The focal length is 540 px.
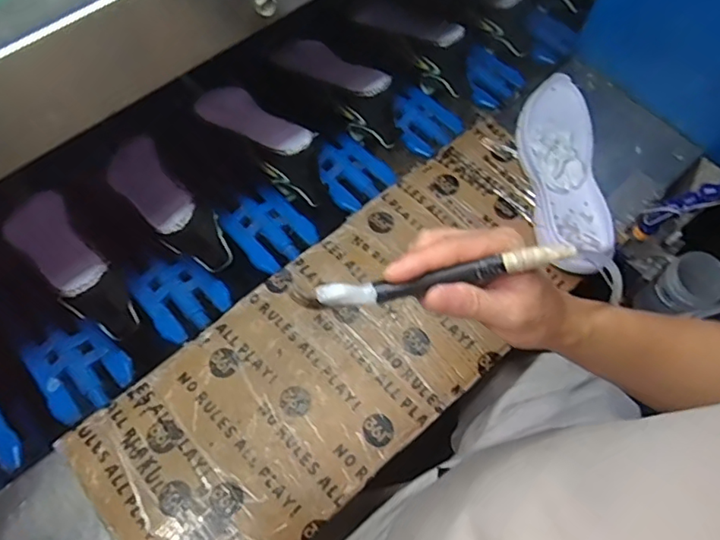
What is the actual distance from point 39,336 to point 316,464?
374 mm

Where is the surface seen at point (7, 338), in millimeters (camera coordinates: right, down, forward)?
(-419, 81, 660)

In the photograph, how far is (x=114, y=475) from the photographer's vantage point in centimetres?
56.2

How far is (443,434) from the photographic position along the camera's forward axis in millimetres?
796

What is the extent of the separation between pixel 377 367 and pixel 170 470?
236 millimetres

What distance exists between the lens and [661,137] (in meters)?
0.790

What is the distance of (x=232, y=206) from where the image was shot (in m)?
0.752

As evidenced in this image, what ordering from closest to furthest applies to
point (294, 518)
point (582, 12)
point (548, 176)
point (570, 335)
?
point (570, 335) < point (294, 518) < point (548, 176) < point (582, 12)

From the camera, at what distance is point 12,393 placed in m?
0.637

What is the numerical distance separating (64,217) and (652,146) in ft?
2.632

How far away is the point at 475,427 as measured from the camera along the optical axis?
0.746 metres

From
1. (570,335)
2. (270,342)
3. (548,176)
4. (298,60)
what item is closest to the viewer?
(570,335)

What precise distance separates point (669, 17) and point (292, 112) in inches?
26.09

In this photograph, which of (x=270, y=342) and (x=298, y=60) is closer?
(x=270, y=342)

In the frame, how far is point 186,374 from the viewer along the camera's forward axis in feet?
1.984

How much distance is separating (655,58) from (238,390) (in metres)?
0.954

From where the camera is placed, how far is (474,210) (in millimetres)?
704

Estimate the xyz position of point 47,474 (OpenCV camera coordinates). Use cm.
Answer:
(-31.7, 20.7, 56.5)

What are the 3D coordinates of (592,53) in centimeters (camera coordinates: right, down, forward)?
(45.2, -42.0, 103.7)

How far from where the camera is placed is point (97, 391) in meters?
0.626

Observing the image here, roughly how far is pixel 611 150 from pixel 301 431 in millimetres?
565

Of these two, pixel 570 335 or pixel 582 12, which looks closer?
pixel 570 335

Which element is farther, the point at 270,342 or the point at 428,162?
the point at 428,162
